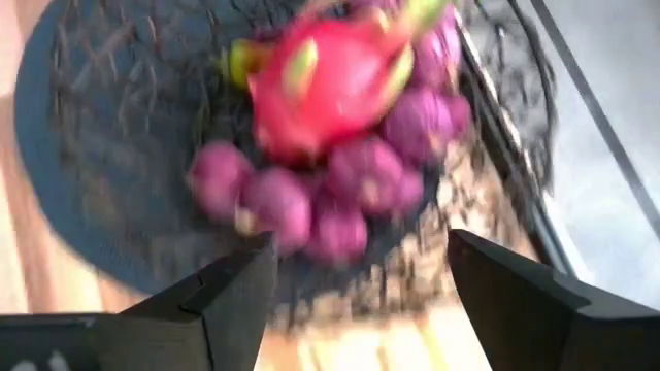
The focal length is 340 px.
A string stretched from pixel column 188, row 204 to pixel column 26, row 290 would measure 12.3 cm.
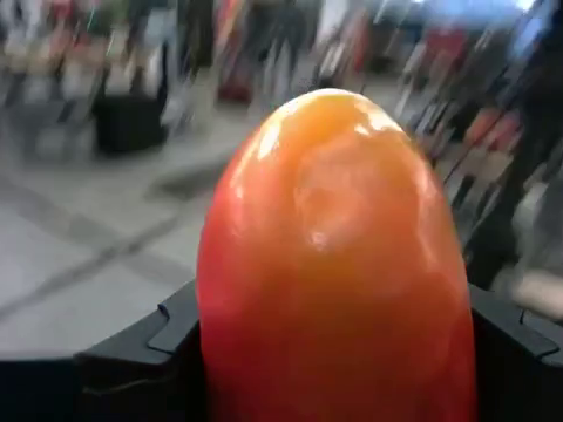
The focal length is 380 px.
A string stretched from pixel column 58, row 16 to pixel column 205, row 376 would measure 421.7 cm.
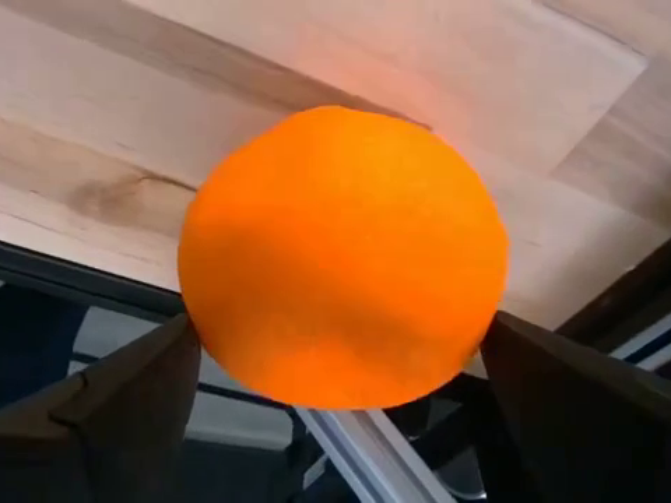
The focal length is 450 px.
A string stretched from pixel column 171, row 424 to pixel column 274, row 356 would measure 2.3 cm.
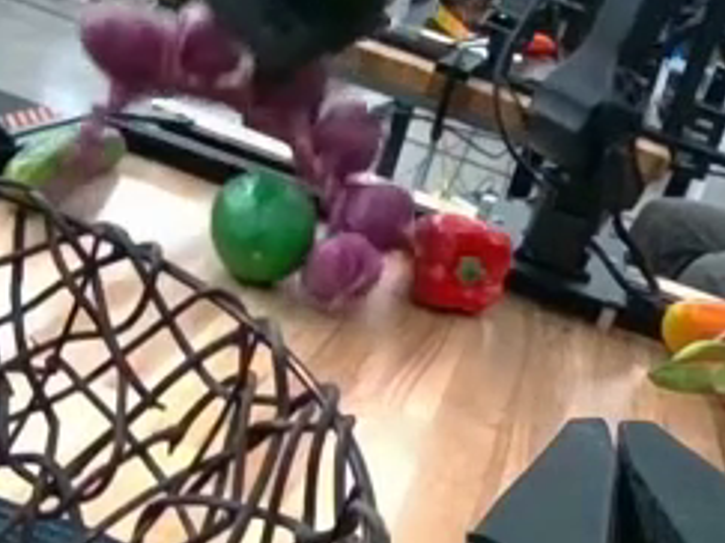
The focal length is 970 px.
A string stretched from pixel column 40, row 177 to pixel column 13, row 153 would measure 4.6 cm.
